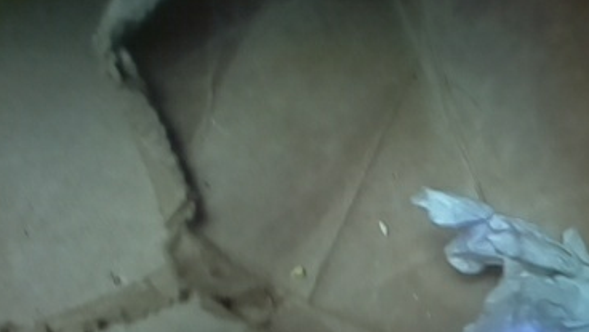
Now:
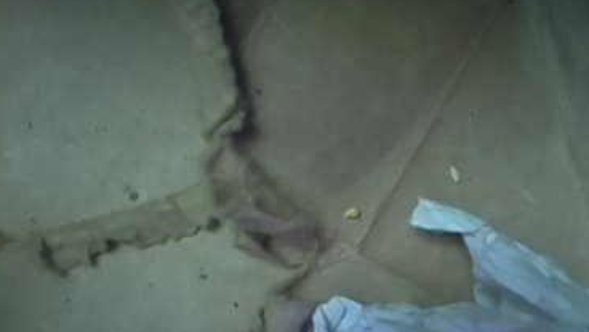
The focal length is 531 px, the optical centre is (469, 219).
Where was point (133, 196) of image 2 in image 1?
[116, 281]
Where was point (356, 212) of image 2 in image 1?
[301, 271]
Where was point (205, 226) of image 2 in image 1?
[177, 298]
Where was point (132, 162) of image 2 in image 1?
[112, 254]
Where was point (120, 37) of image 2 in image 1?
[93, 154]
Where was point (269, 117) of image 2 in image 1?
[217, 204]
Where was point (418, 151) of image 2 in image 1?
[348, 213]
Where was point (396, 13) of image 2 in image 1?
[315, 103]
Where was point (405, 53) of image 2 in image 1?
[327, 134]
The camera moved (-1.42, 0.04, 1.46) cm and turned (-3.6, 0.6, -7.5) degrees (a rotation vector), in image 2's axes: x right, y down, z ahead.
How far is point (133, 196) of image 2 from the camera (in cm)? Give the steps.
In image 1: (116, 281)
Lens distortion: too large to triangulate
Estimated depth: about 6.9 cm
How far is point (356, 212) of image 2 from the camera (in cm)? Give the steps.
In image 1: (301, 271)
Lens distortion: small
Without the rotation = (301, 271) rotated by (3.6, -0.6, 7.5) degrees = (292, 215)
Shift in x = 292 - 356 = -64 px
Pixels from centre = 292 - 469 = -177 px
Depth = (focal length * move right - pixels from centre * move ahead) / shift = (531 * (-1.42) - (-177) * 1.46) / (-64) = (-754.02 - (-258.42)) / (-64) = -495.6 / (-64) = 7.7 cm
